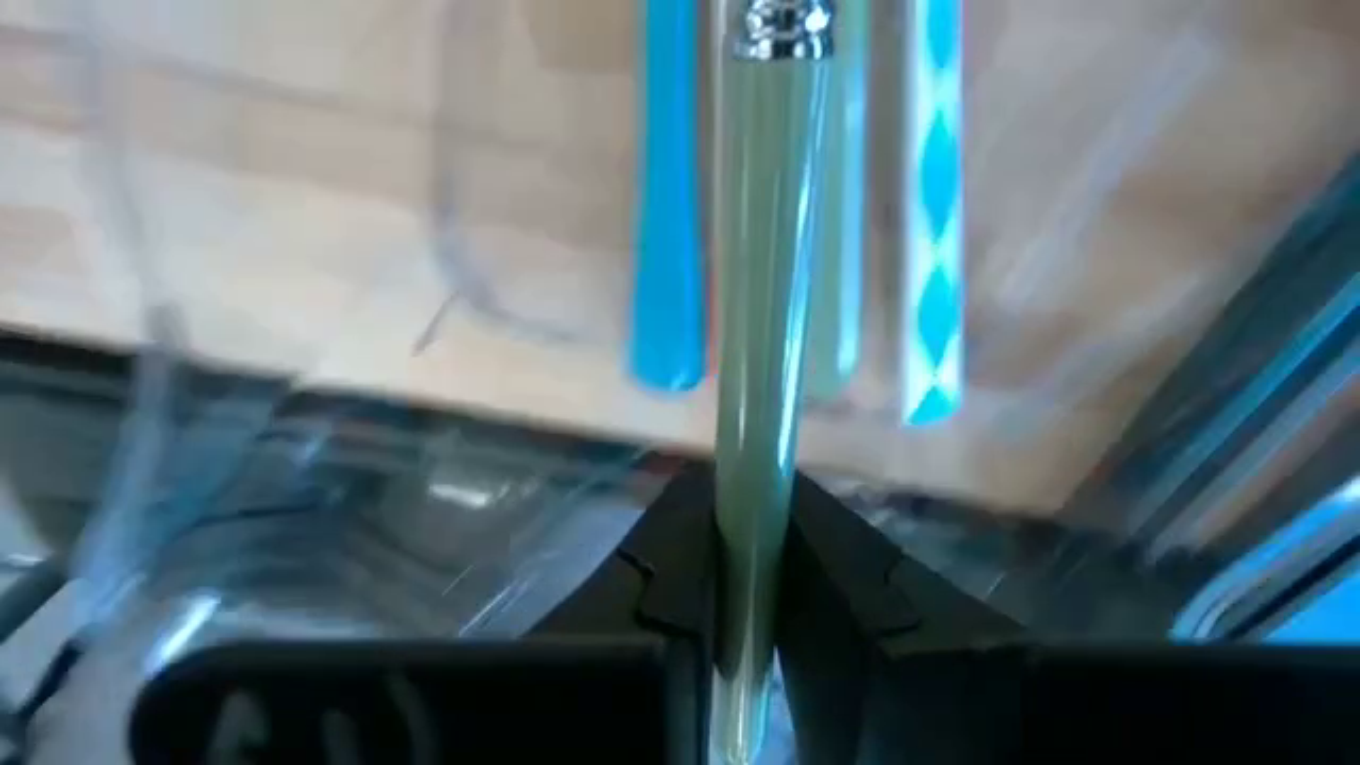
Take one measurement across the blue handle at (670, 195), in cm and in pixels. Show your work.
Physical size: about 1.4 cm
Endpoints: (638, 195), (698, 195)
Size in the image = 698 - 638 = 60 px
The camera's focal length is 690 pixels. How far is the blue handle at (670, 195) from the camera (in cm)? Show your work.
Depth = focal length * physical size / size in the image = 690 * 1.4 / 60 = 16.1 cm
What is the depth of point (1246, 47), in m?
0.131
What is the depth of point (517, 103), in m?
0.153
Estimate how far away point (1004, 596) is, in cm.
21.9
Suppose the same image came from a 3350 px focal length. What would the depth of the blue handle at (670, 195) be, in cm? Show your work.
Depth = focal length * physical size / size in the image = 3350 * 1.4 / 60 = 78.2 cm
